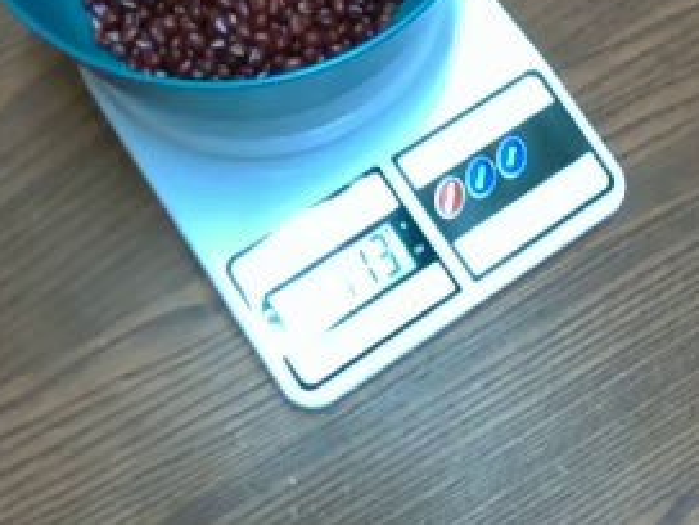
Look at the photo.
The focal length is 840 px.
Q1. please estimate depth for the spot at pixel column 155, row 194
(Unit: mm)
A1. About 335 mm.

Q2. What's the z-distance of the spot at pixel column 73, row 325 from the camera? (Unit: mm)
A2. About 321 mm.

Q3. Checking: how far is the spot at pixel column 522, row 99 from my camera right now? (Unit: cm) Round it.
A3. About 32 cm.

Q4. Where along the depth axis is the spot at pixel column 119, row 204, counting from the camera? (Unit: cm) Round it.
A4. About 33 cm.

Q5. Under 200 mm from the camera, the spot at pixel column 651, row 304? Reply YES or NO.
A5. NO.

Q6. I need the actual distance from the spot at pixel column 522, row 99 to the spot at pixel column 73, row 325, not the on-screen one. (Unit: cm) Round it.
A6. About 19 cm.

